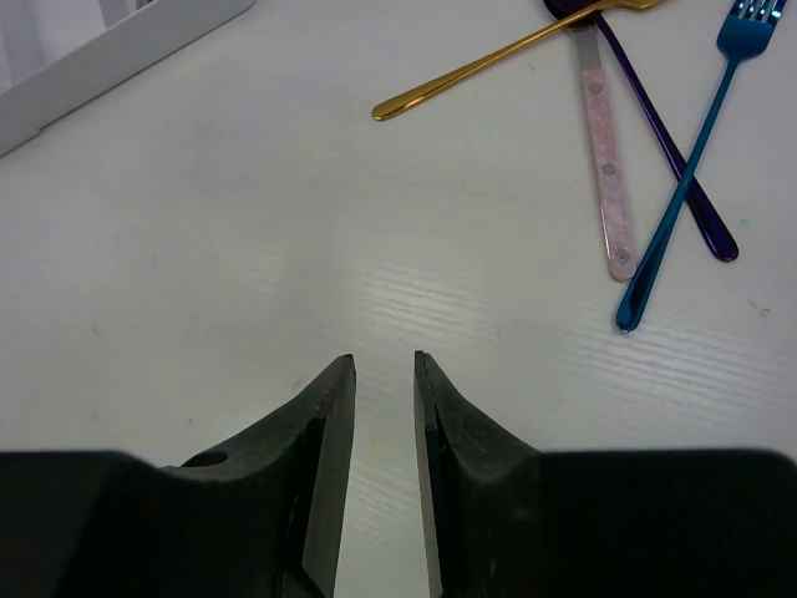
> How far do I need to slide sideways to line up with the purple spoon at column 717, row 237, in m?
The side offset from the fingertips to the purple spoon at column 717, row 237 works out to 0.163 metres to the right.
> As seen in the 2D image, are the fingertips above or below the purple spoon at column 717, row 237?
The fingertips appear below the purple spoon at column 717, row 237 in the 2D image.
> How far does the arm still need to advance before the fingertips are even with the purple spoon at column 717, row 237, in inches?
The approach depth from the fingertips to the purple spoon at column 717, row 237 is about 3.9 inches.
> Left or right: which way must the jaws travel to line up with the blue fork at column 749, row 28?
From the hand's current position, the blue fork at column 749, row 28 is to the right.
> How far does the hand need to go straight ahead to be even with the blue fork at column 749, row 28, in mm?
Projected onto the approach axis, the distance from the fingertips to the blue fork at column 749, row 28 comes to 194 millimetres.
